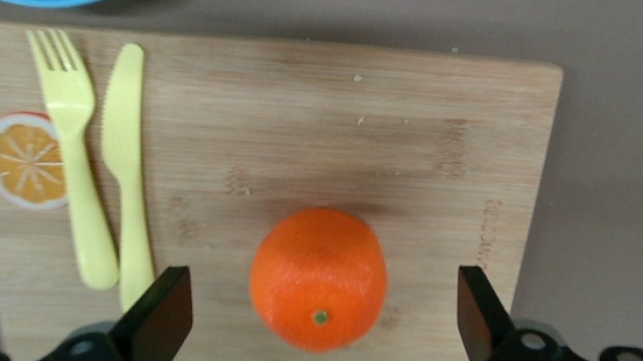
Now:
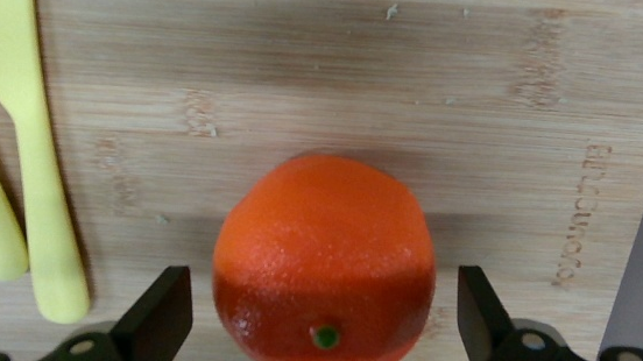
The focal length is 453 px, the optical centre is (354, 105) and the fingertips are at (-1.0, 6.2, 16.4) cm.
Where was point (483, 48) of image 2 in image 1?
[418, 141]
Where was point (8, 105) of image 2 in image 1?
[117, 175]
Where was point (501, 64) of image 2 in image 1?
[429, 151]
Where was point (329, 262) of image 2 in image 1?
[322, 275]
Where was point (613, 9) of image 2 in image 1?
[495, 119]
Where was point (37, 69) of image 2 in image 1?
[138, 153]
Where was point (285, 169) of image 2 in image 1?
[295, 216]
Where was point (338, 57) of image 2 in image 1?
[328, 147]
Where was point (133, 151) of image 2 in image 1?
[194, 204]
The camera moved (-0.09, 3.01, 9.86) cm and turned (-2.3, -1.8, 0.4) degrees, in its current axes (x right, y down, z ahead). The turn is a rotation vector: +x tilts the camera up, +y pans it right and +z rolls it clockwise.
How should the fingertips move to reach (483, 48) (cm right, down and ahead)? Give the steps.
Same point in image 1: (418, 141)
Lens distortion: small
With the camera's turn undone = (418, 141) rotated by (2.3, 1.8, -0.4) degrees = (433, 122)
Disparity in y = 122 - 48 = 74 px
Pixels from centre = 122 - 105 = 17 px
Depth = (focal length × move down - pixels from centre × move ahead) / disparity = (453 × 3.01 - 17 × 9.86) / 74 = (1363.53 - 167.62) / 74 = 1195.91 / 74 = 16.2 cm
Right of the camera = (x - centre x) × depth / focal length = (483 - 354) × 16.2 / 453 = 4.6 cm
Down from the camera = (y - centre y) × depth / focal length = (48 - 105) × 16.2 / 453 = -2.0 cm
From the fingertips = (right, down, depth) - fingertips = (4.6, -2.0, 16.2) - (-1.0, 6.2, 16.4) = (5.6, -8.2, -0.2) cm
Between the fingers? no
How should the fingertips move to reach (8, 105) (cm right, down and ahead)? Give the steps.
Same point in image 1: (117, 175)
Lens distortion: small
With the camera's turn undone = (117, 175) rotated by (2.3, 1.8, -0.4) degrees = (136, 157)
Disparity in x = 136 - 8 = 128 px
Pixels from centre = 136 - 354 = -218 px
Depth = (focal length × move right - pixels from centre × move ahead) / disparity = (453 × (-0.09) - (-218) × 9.86) / 128 = (-40.77 - (-2149.48)) / 128 = 2108.71 / 128 = 16.5 cm
Right of the camera ≈ -12.8 cm
Down from the camera ≈ 0.0 cm
From the fingertips = (right, down, depth) - fingertips = (-12.8, 0.0, 16.5) - (-1.0, 6.2, 16.4) = (-11.8, -6.2, 0.1) cm
Between the fingers? no
